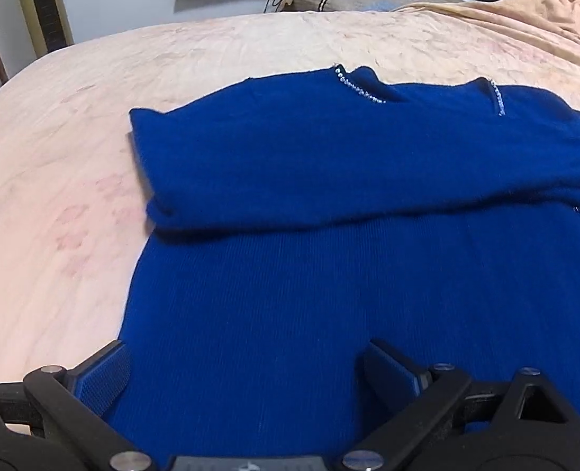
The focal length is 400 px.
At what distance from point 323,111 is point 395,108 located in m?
0.059

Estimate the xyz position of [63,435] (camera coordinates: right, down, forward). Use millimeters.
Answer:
(-45, 40, 63)

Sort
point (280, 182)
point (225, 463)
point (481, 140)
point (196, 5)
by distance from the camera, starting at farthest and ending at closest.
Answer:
1. point (196, 5)
2. point (481, 140)
3. point (280, 182)
4. point (225, 463)

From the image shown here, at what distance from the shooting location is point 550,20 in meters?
0.607

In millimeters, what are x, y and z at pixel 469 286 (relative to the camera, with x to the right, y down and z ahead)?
(85, 23, 173)

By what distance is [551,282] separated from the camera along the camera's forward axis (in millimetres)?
172

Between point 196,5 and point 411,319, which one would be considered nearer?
point 411,319

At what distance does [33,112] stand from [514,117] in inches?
19.76

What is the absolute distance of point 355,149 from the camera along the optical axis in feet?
0.826

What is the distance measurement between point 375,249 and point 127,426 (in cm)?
13.6

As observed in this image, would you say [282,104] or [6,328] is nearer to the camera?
[6,328]

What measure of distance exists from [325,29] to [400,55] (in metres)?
0.147

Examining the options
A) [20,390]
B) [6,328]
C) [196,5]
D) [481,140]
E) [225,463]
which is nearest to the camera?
[225,463]

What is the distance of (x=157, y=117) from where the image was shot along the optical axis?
0.285 m

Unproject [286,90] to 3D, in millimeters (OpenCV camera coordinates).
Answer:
(-2, -126, 330)

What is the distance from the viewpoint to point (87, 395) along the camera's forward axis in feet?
0.315

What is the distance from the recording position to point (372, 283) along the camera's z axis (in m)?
0.176

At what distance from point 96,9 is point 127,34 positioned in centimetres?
77.1

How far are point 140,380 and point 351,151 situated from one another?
0.603 feet

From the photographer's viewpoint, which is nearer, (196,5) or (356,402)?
(356,402)

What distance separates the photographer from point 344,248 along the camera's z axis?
191 millimetres

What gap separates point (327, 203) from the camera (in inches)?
8.31

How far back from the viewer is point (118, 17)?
1.175 metres
